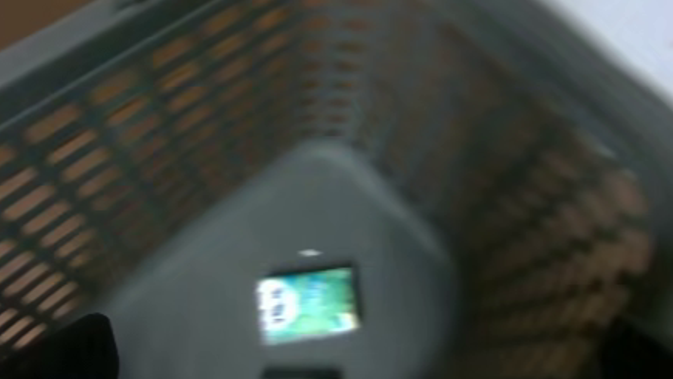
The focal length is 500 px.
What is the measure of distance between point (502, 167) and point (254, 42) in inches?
7.45

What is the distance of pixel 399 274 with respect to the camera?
18.12 inches

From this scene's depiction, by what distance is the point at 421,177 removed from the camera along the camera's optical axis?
0.44 m

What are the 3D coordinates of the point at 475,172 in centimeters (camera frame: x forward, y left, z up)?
(37.5, -10.5, 1.3)

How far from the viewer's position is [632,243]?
0.890 feet

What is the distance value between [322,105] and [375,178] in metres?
0.09

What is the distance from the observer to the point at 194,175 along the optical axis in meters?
0.40

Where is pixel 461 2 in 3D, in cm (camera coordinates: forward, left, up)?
(29.4, -7.5, 11.2)

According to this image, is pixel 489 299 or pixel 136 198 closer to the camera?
pixel 136 198

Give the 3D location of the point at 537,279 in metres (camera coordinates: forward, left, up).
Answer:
(0.351, -0.142, -0.063)

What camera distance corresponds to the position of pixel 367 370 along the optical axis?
42.4cm

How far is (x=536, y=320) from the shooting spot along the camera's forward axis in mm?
320

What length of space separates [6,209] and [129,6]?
0.439 ft

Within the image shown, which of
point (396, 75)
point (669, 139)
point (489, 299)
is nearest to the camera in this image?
point (669, 139)

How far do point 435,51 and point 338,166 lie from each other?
0.628 feet

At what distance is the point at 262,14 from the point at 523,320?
0.26 meters

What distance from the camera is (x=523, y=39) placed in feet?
0.92

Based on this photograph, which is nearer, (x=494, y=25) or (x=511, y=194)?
(x=494, y=25)

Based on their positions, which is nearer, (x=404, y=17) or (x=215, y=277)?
(x=404, y=17)

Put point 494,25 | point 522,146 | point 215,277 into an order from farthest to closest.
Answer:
point 215,277 > point 522,146 > point 494,25

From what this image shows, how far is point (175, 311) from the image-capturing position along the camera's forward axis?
0.43 m

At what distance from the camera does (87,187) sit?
31.8cm

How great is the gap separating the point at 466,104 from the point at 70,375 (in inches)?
11.83
